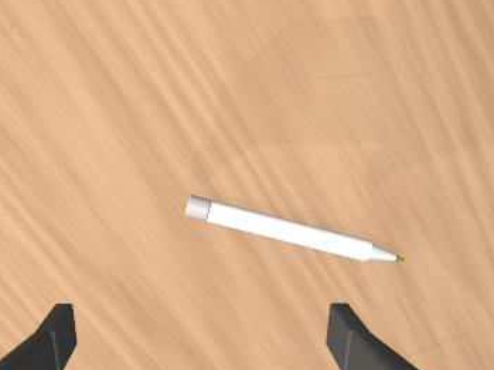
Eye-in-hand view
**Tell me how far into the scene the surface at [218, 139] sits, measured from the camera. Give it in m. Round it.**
Approximately 0.25 meters

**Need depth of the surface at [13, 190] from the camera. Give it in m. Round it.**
Approximately 0.24 meters

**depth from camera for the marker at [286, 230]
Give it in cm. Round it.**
Approximately 25 centimeters

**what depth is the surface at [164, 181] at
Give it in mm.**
Approximately 250 millimeters

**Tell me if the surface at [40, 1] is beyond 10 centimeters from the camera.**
Yes

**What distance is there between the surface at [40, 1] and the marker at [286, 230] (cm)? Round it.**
Approximately 20 centimeters

